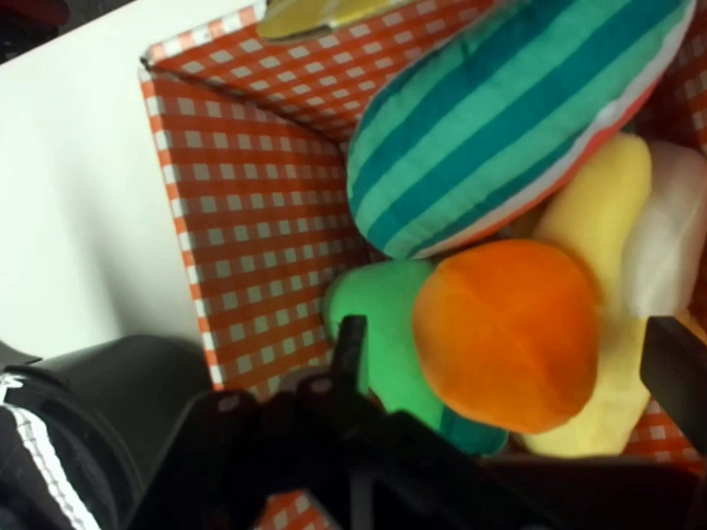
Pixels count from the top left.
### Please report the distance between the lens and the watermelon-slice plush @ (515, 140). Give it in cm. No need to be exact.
12 centimetres

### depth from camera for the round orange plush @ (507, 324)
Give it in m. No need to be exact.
0.14 metres

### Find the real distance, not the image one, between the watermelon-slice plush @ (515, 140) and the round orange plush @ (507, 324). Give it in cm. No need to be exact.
5 centimetres

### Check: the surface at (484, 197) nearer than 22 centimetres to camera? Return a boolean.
true

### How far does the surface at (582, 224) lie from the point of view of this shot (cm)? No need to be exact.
15 centimetres

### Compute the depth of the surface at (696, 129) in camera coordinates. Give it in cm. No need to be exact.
17 centimetres

